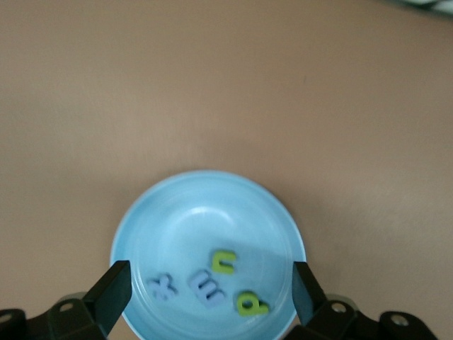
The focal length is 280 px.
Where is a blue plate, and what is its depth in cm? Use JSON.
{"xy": [197, 219], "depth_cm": 29.9}
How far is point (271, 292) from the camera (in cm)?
29.1
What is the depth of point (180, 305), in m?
0.30
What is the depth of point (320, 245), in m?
0.30
